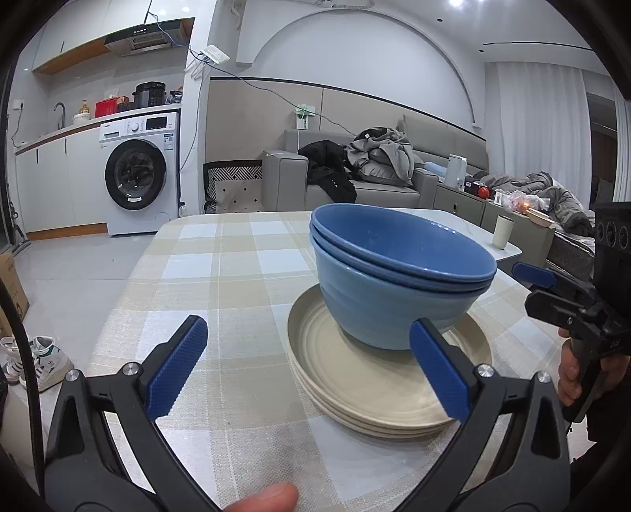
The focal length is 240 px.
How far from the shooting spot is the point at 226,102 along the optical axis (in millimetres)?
1999

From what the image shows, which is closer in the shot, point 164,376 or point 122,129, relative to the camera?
point 164,376

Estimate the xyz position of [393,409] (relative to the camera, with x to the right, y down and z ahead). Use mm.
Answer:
(83, 150, 179)

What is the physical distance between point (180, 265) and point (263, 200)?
210.0 centimetres

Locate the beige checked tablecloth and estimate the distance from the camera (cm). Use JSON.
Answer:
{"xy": [221, 275], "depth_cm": 40.9}

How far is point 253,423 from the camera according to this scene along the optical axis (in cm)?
17.6

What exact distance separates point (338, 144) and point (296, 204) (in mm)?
893

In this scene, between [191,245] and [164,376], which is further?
[191,245]

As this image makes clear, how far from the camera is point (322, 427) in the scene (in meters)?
0.177

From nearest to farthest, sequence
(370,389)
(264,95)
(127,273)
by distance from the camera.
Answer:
(370,389)
(127,273)
(264,95)

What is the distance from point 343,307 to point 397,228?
6.63 inches

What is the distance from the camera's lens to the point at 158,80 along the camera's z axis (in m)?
1.751

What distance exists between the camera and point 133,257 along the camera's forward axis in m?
1.545

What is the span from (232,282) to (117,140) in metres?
2.090

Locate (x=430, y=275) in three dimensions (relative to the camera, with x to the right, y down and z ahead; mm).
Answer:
(85, 18, 149)

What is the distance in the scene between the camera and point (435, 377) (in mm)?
89

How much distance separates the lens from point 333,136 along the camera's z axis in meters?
2.315

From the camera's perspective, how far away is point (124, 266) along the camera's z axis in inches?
55.77
